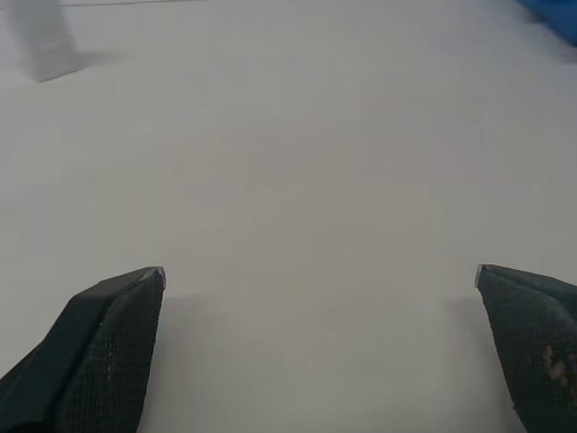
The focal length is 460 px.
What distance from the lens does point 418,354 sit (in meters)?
0.100

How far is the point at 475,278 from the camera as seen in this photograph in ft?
0.375

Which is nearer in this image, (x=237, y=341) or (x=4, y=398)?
(x=4, y=398)

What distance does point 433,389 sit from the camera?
9.5 cm

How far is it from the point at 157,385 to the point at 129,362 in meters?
0.019

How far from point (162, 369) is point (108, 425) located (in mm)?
28

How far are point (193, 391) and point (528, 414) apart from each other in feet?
0.208

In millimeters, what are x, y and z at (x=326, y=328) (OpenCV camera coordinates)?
(9, 26, 105)

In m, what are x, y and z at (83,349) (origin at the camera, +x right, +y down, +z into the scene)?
(-0.029, 0.019, 0.063)

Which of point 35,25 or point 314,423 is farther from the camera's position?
point 35,25

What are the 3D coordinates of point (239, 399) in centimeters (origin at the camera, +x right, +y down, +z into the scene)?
(-1.0, 3.8, 9.2)

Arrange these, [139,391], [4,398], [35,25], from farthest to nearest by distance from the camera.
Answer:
[35,25]
[139,391]
[4,398]

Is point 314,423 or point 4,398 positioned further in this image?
point 314,423

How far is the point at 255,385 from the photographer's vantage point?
0.094 metres

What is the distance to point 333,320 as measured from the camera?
0.106 meters

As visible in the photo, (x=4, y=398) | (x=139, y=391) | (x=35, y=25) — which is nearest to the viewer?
(x=4, y=398)

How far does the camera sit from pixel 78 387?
6.0 centimetres

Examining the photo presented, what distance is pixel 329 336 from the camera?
0.103 m

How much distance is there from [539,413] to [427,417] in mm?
22

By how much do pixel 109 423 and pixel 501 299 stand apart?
0.073 m

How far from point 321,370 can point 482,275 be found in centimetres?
4.0

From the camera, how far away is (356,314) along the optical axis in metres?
0.107

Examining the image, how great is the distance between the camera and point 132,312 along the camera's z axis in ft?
0.261
